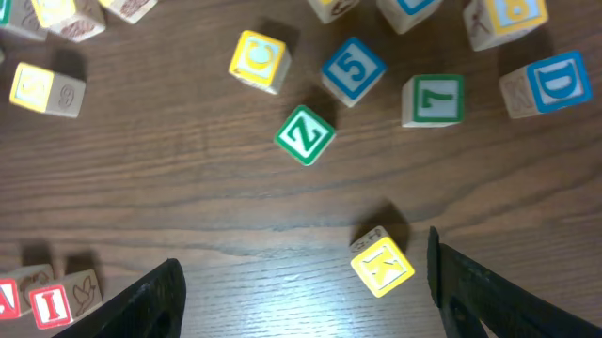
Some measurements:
**Suppose a caption reads 'the green-edged block seen at x=304, y=137 appears on the right side of the red-edged block seen at x=49, y=297'. Is the caption correct?**
yes

**Cutting a strip off one side of this photo to lose the yellow block seen at x=381, y=266 but keep the red-edged block seen at x=49, y=297, which side should I cut, right or left?**
right

**Rejecting the object shown lower in the frame, which of the green-edged block seen at x=304, y=137 or the red-edged block seen at x=49, y=297 would be chosen?**
the green-edged block

**If the image is revealed gradually from the bottom up, which of the red-edged block seen at x=49, y=297 or the green-edged block seen at x=304, y=137 appears last?**
the green-edged block

